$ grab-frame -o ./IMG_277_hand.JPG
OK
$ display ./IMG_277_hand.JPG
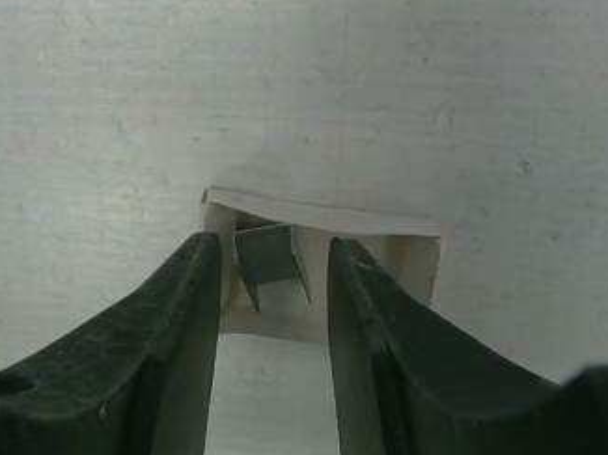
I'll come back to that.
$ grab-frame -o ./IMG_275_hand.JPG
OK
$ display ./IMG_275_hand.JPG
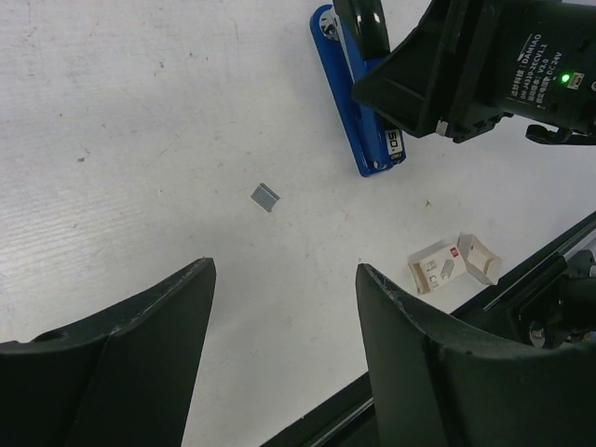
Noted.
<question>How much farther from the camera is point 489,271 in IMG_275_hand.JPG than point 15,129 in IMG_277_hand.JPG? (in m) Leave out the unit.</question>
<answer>0.212</answer>
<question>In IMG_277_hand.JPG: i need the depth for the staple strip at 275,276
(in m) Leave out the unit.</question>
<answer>0.168</answer>
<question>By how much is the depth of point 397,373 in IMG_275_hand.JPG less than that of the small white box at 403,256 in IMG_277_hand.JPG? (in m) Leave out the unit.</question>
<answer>0.083</answer>
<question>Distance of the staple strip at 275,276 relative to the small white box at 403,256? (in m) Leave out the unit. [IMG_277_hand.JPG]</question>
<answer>0.030</answer>
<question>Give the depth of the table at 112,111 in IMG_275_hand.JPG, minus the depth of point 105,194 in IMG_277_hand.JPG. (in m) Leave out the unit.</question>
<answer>0.061</answer>
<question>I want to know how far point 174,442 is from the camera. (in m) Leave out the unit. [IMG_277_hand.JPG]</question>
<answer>0.089</answer>
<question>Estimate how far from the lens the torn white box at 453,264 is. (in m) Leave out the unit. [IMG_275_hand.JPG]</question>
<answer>0.336</answer>
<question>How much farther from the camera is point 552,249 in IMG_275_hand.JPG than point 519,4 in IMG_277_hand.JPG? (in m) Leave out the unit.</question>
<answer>0.306</answer>
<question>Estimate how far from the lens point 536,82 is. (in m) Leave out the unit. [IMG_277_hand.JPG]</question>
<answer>0.157</answer>
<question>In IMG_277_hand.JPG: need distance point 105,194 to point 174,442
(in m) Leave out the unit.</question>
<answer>0.090</answer>
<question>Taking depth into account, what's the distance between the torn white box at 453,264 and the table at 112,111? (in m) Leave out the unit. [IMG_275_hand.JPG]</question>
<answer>0.302</answer>
